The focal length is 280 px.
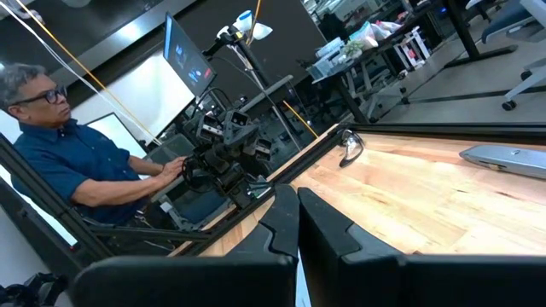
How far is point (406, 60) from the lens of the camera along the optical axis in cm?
348.2

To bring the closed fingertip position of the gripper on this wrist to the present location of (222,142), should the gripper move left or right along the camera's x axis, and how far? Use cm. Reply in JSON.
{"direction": "left", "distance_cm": 12.2}

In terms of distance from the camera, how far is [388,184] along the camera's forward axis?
1.515 feet

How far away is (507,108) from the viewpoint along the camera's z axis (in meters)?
1.72

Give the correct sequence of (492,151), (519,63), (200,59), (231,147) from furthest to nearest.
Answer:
1. (519,63)
2. (200,59)
3. (231,147)
4. (492,151)

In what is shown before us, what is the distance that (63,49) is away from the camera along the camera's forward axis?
105.87 inches

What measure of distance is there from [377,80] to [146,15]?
2571 mm

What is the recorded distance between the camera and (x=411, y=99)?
113.16 inches

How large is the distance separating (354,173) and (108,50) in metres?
3.06

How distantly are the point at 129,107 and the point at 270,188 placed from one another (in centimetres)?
274.3

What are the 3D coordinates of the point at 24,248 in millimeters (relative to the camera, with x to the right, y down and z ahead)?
(-2082, 792, 2305)

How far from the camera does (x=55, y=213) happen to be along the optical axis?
2.110ft

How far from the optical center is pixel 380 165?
53.1 cm

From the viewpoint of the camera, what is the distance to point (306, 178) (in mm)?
716

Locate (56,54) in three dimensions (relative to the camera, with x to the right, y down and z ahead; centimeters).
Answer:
(-211.2, -97.4, 268.4)

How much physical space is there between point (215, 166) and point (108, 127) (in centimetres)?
266.7

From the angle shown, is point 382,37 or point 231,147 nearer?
point 231,147

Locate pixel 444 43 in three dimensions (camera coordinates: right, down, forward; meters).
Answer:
(2.212, -1.426, 3.569)

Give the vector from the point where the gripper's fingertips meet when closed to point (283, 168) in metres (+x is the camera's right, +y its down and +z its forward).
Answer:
(0.020, 0.024, 0.718)

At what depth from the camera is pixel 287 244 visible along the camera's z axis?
6.3 centimetres

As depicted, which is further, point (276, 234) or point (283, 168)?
point (283, 168)

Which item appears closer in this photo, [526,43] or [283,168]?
[283,168]

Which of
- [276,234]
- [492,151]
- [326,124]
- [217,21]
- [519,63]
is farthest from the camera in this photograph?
[326,124]

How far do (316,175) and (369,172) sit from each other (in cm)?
17.5

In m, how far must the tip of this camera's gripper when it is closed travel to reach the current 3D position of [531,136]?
0.38

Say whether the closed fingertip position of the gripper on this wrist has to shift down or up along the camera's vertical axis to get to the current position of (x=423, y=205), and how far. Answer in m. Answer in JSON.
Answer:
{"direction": "down", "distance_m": 0.050}

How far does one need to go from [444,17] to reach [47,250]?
5001mm
